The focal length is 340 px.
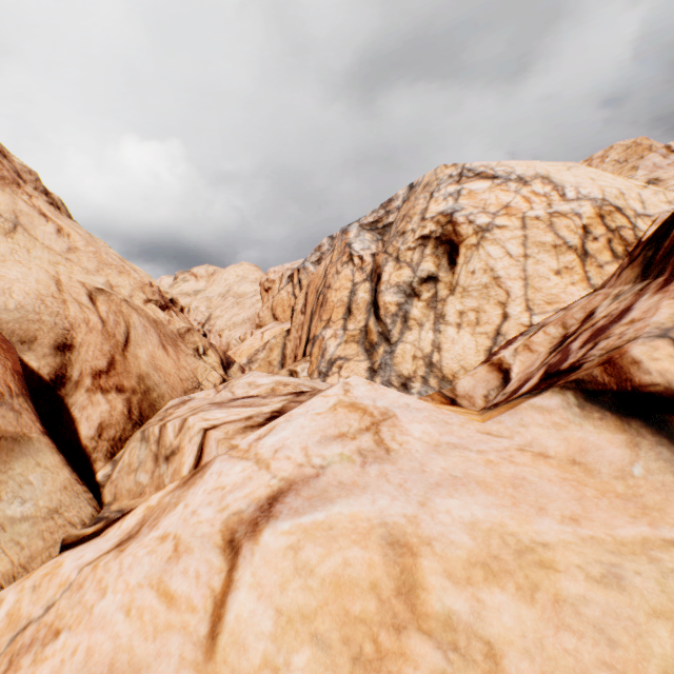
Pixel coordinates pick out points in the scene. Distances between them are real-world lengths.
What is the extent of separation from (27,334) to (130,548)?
6.16 metres

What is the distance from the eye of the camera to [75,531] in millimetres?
5109

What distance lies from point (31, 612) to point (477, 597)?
4276mm

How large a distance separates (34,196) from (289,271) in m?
27.7

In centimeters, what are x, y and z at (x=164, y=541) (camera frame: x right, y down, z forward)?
(-162, 192, 317)

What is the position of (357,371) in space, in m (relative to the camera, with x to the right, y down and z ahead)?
(0.94, 1.57, 15.43)

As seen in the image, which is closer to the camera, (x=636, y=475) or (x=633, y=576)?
(x=633, y=576)

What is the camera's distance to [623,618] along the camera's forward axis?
2070 millimetres

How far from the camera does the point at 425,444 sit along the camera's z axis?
11.9ft

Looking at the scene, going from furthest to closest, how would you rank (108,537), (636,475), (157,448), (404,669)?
(157,448), (108,537), (636,475), (404,669)

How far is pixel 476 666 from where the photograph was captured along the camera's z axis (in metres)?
2.09

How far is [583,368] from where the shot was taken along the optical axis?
3.58m

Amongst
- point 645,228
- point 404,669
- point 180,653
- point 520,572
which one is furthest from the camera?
point 645,228

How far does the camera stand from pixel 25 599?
3564 mm

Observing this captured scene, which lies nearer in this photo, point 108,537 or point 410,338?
point 108,537

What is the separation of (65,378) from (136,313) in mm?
3079

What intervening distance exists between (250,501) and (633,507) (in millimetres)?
3221

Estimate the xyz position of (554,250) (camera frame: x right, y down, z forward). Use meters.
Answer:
(8.02, -3.20, 12.43)

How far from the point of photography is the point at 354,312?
55.2 ft

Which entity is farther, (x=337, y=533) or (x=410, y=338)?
(x=410, y=338)

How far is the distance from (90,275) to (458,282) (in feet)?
43.1

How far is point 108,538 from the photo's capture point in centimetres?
417

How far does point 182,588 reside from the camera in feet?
9.00
